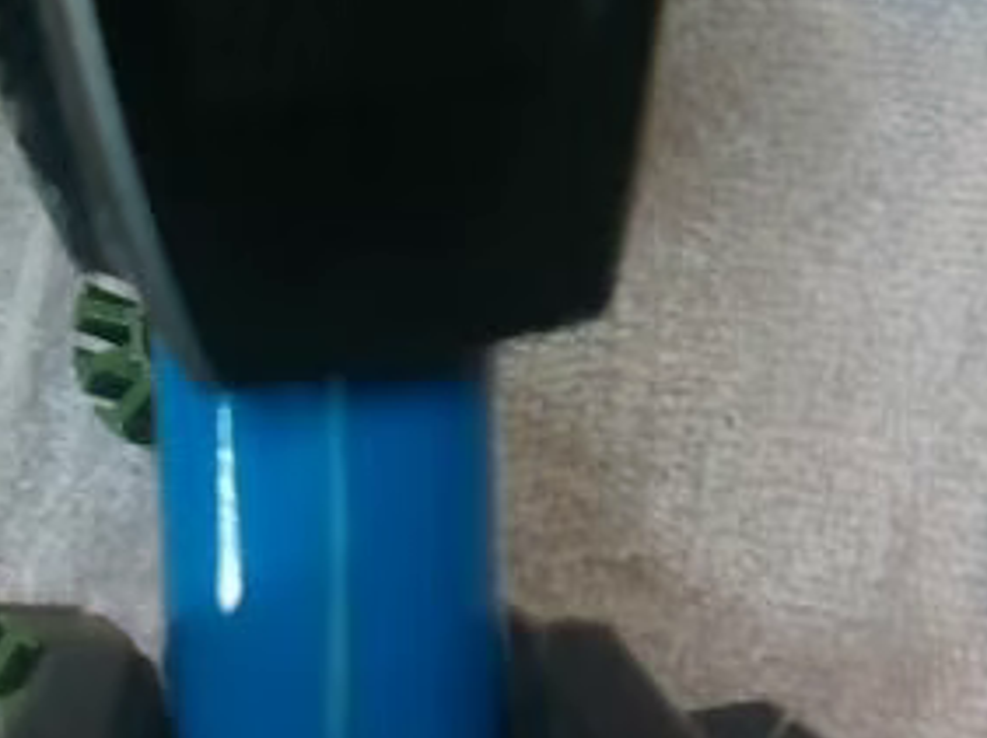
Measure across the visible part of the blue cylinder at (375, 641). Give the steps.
Actual span ≈ 1.4 cm
Edges: (169, 648), (495, 638)
Span in the image = √((495 − 169)² + (648 − 638)²) = 326 px
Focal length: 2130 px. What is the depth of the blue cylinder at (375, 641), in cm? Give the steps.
Distance = focal length × actual span ÷ span in the image = 2130 × 1.4 ÷ 326 = 9.1 cm
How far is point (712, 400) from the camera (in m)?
0.328
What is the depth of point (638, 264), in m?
0.337
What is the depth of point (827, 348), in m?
0.325
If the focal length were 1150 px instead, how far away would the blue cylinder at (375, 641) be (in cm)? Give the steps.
Distance = focal length × actual span ÷ span in the image = 1150 × 1.4 ÷ 326 = 4.9 cm
